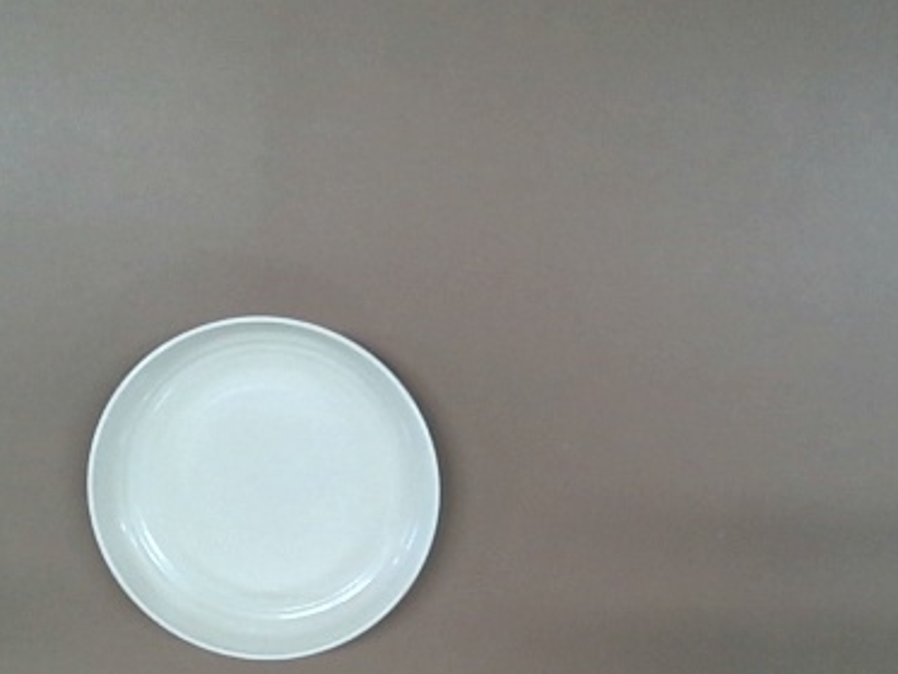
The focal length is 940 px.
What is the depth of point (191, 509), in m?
0.546
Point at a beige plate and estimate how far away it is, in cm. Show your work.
Pixel: (261, 489)
Endpoints: (139, 364), (387, 612)
Span in pixels = sqrt((387 - 139)**2 + (612 - 364)**2) = 351 px
True span ~ 19.9 cm
Distance = focal length * true span / span in pixels = 940 * 19.9 / 351 = 53.3 cm
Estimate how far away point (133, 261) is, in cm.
52.8
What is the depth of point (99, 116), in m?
0.515
